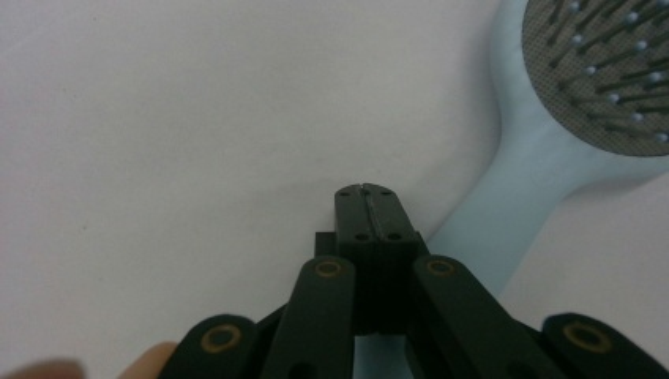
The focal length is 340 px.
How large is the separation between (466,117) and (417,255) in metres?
0.06

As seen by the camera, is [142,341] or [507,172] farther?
[142,341]

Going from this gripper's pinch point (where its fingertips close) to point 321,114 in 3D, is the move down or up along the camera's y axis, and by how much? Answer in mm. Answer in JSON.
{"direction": "up", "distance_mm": 33}

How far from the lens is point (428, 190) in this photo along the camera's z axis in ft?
0.38

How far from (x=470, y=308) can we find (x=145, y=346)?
0.11 meters

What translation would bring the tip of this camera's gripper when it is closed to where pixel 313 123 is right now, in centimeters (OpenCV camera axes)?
(-1.7, -3.0, 0.5)

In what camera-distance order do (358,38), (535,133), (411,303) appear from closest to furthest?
1. (411,303)
2. (535,133)
3. (358,38)

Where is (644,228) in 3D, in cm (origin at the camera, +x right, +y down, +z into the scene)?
(10.1, 1.2, 11.0)

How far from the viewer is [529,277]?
11.0cm

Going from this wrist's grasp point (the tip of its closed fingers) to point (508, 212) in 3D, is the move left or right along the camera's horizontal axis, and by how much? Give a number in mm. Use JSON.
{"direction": "right", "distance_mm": 37}

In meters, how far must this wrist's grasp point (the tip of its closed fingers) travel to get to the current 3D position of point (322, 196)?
0.01

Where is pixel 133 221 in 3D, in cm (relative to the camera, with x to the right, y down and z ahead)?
(-7.1, 1.1, 11.9)

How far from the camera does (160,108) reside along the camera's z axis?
12.1 cm

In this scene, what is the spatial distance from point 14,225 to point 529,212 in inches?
6.66

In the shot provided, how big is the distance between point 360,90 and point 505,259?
2.75 inches

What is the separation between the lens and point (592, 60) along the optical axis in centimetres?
10.1

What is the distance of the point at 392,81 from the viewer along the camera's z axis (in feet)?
0.39

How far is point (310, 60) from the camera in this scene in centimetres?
12.0

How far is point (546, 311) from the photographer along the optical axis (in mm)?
110

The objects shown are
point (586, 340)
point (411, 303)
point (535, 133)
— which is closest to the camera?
point (586, 340)

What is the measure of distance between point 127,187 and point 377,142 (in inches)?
3.52

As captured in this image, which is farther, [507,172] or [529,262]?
[529,262]

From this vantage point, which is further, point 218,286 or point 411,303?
point 218,286

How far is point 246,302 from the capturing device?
0.379 ft

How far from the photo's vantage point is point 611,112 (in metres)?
0.10

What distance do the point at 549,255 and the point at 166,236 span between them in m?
0.13

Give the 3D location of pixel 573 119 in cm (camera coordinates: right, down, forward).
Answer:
(7.2, -2.1, 10.3)
